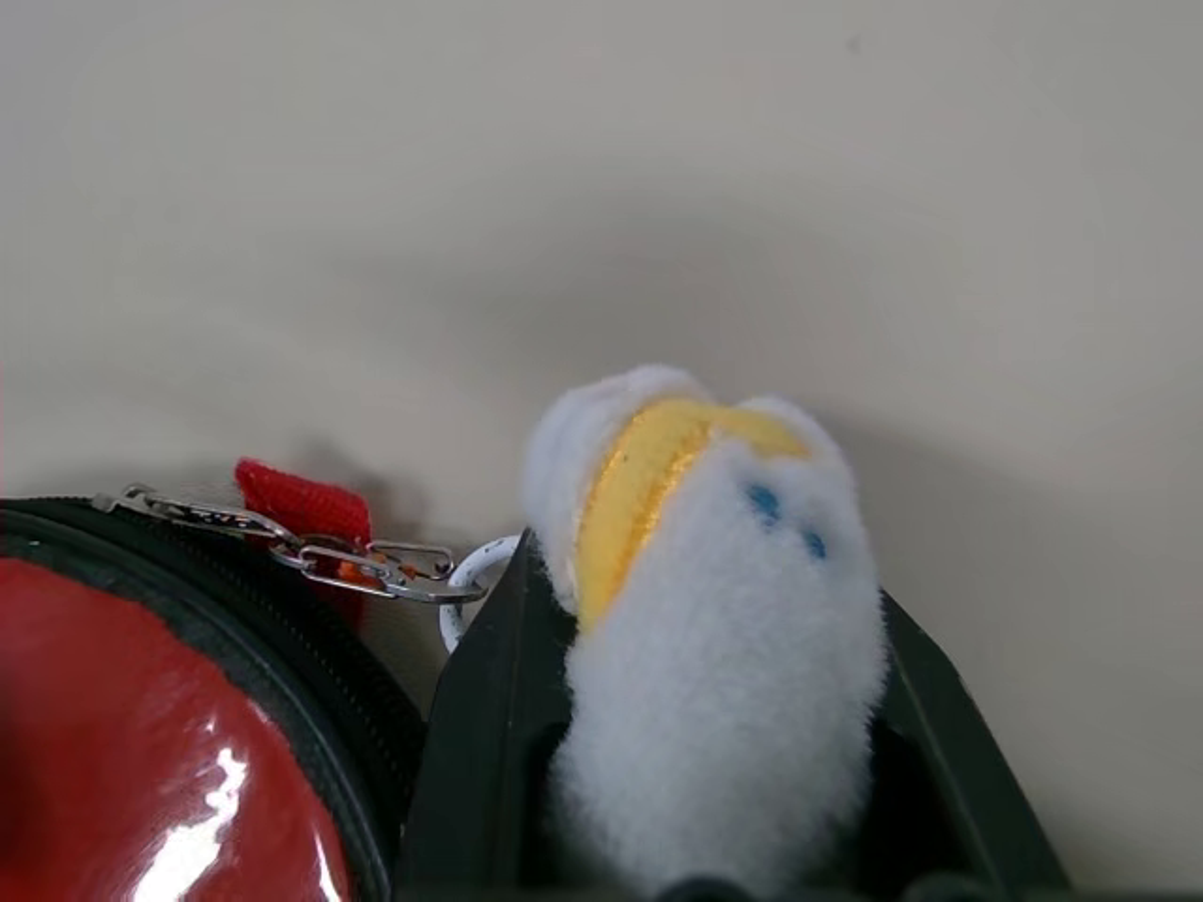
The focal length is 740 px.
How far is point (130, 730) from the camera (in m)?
0.114
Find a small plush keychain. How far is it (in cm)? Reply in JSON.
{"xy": [700, 530], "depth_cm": 6.2}
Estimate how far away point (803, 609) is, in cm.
6.1
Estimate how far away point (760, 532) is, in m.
0.062
